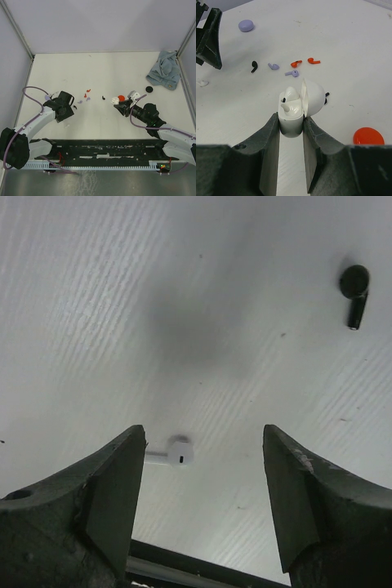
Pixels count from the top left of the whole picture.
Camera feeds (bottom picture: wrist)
How far must I push the gripper forward so the fingertips line up with the black earbud located at <354, 294> in cm? A rough figure will do. Tell me briefly.
5 centimeters ahead.

State whether the loose white earbud located at <174, 453> appears left or right of the gripper. Tell me briefly.
Hmm, left.

What's the sideways correction so the jaws line up with the black earbud located at <354, 294> in cm? A rough figure will do. Tell me briefly.
Close to 7 centimeters to the right.

